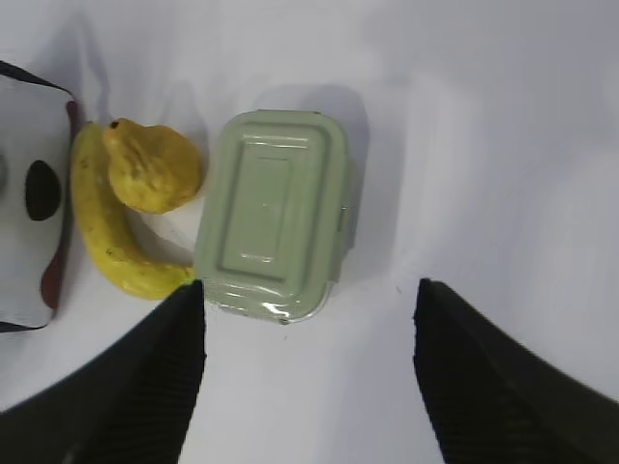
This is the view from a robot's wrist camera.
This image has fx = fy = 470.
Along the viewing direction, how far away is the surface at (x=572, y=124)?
About 31.7 centimeters.
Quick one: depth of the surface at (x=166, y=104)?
About 44.2 centimeters.
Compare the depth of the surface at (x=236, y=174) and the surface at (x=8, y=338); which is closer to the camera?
The surface at (x=236, y=174).
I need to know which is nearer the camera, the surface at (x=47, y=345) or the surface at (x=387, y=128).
The surface at (x=387, y=128).
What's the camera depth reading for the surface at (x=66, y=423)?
About 6.5 centimeters.
